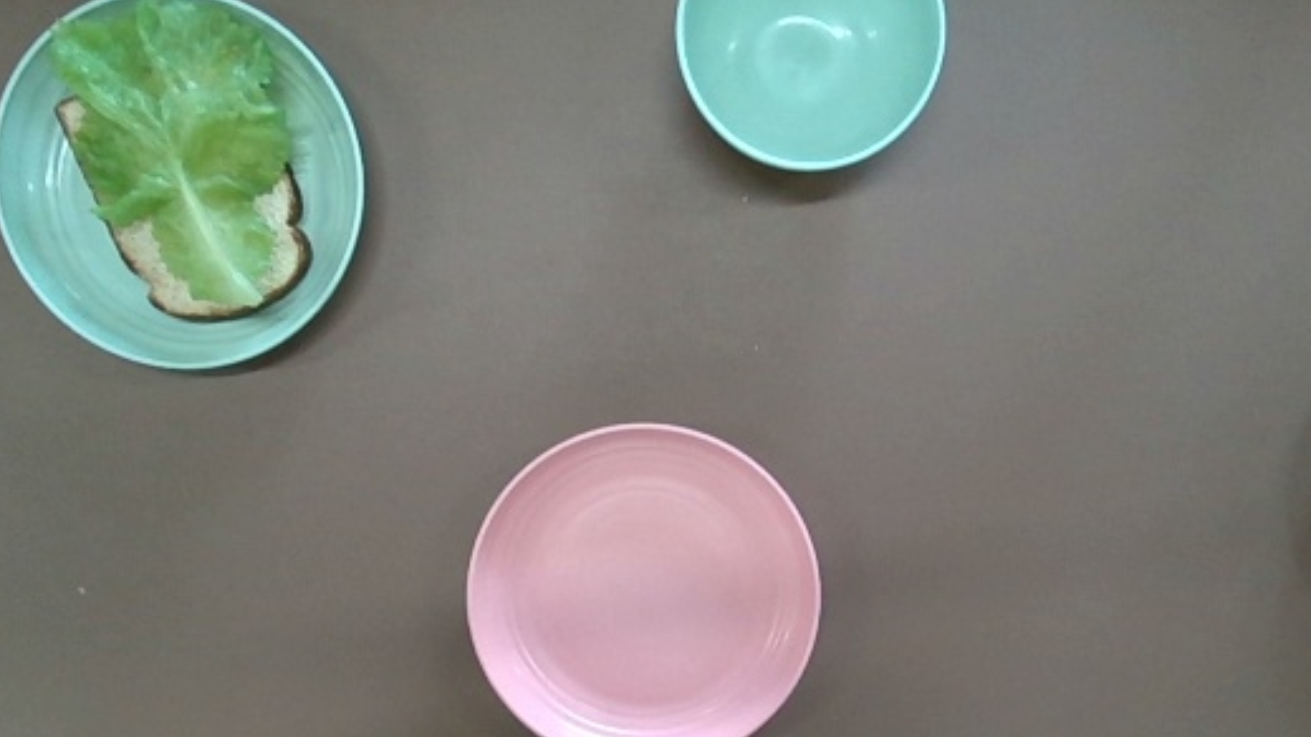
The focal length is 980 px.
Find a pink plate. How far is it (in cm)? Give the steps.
Position in the image: (642, 584)
Edge pixels: (468, 596), (819, 596)
Span in the image = 819 − 468 = 351 px
True span ≈ 19.7 cm
Distance = focal length × true span / span in the image = 980 × 19.7 / 351 = 55.0 cm
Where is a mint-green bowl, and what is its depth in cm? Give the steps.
Position in the image: (812, 26)
Edge pixels: (678, 30), (945, 30)
Span in the image = 945 − 678 = 267 px
True span ≈ 13.7 cm
Distance = focal length × true span / span in the image = 980 × 13.7 / 267 = 50.3 cm
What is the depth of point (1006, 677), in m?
0.578
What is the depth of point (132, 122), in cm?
50.7
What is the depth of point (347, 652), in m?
0.575
